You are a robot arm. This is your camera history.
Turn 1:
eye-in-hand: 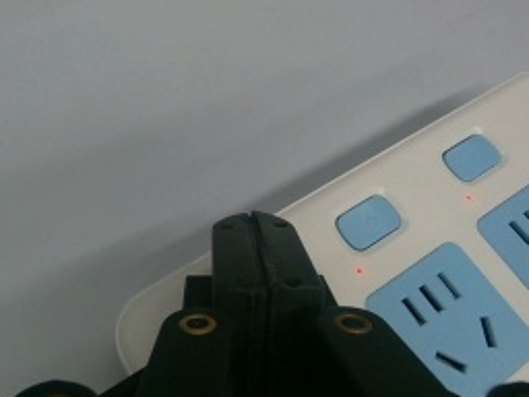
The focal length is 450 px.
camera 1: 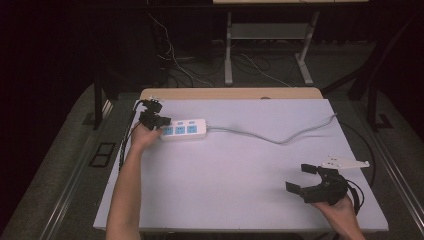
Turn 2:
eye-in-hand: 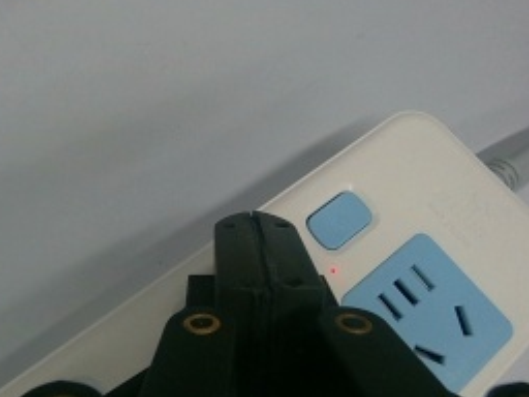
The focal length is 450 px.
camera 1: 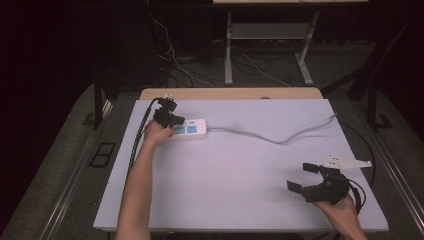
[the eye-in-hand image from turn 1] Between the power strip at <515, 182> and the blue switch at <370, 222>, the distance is 48 mm.
